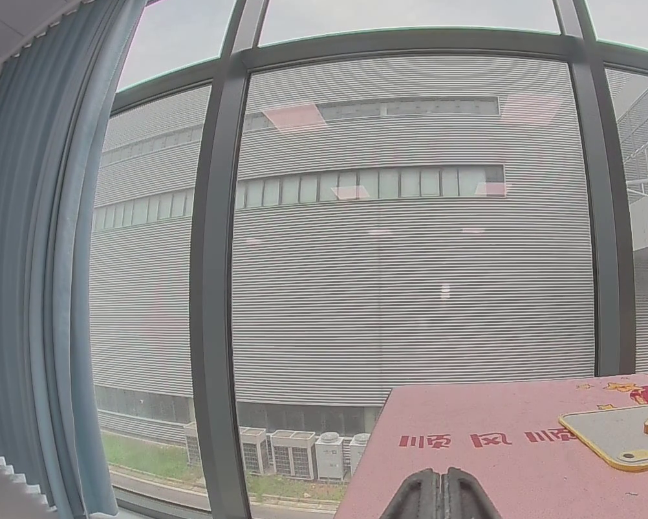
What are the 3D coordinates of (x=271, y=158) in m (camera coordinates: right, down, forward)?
(-0.221, -0.404, 1.395)

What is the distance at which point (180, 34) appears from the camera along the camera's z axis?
163.9 cm

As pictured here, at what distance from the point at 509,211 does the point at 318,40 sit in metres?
1.070

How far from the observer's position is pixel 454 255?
112.3 centimetres

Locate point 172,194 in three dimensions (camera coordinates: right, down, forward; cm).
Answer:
(-66.2, -28.5, 148.5)

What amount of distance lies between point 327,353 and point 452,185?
76.4 centimetres

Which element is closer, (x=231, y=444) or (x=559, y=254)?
(x=559, y=254)

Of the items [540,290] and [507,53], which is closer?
[540,290]

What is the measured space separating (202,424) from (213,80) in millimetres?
1405

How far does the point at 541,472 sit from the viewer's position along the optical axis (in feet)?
0.801

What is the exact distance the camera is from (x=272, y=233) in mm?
1347

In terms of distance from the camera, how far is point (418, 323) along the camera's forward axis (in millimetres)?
1132

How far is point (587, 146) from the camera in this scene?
0.987 meters

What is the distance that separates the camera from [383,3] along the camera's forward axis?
1339mm

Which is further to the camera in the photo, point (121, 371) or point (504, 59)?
point (121, 371)

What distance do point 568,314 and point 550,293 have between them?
0.103m

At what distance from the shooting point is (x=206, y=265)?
1.248 metres

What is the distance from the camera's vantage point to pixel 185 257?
141.6 cm

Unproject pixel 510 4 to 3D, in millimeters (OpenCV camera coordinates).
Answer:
(735, -1195, 1179)

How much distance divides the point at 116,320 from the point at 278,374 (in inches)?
33.36

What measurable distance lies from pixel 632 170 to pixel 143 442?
2.386 m

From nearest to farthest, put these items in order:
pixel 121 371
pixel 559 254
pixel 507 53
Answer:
pixel 559 254
pixel 507 53
pixel 121 371

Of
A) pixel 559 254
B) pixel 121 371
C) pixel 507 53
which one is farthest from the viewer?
pixel 121 371
